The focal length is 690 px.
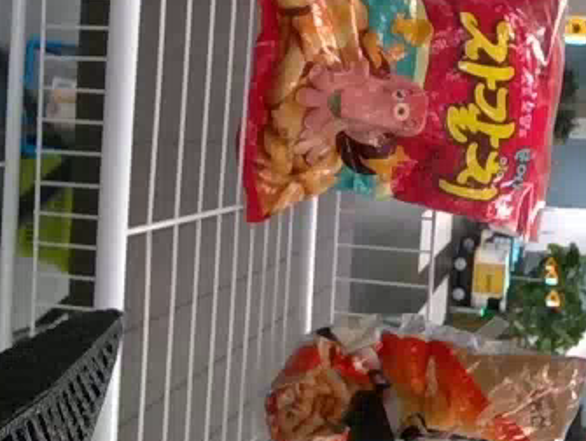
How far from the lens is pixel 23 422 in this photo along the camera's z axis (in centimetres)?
13.5

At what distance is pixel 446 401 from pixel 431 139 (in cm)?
15.6

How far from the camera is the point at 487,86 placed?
0.42 metres

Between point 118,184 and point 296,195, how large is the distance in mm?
158

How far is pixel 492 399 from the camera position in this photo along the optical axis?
0.39 m

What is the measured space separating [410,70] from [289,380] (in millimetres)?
210

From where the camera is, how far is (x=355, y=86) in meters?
0.41

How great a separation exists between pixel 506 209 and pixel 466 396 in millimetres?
130

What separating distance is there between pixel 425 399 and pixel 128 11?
0.888 feet

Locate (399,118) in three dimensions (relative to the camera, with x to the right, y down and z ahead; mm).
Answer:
(64, -62, 408)

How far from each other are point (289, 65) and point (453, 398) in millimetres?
217

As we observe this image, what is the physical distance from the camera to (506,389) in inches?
15.38

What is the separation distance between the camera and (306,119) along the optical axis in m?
0.41

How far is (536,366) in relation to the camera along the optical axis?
0.39m

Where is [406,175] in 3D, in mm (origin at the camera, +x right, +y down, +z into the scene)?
(74, -29, 443)

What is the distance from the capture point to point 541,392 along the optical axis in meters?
0.39

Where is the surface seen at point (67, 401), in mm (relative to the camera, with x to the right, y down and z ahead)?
(-44, 35, 150)

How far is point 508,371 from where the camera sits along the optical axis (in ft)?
1.29
